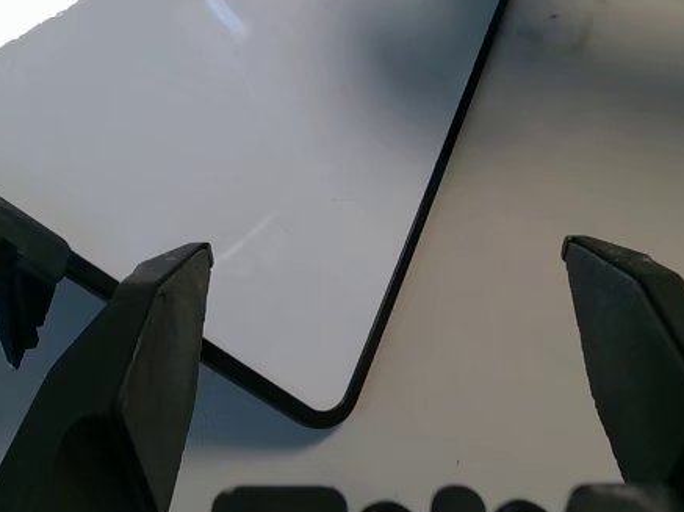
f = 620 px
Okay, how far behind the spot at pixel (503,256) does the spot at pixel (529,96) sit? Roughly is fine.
2 centimeters

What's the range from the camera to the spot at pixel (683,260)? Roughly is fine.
10 centimeters

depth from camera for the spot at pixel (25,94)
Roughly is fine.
6 centimeters

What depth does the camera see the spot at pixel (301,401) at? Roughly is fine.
8 centimeters

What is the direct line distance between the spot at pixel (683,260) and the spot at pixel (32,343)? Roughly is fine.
10 centimeters

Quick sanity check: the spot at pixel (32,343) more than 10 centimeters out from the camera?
no

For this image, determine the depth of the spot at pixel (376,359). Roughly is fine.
9 centimeters

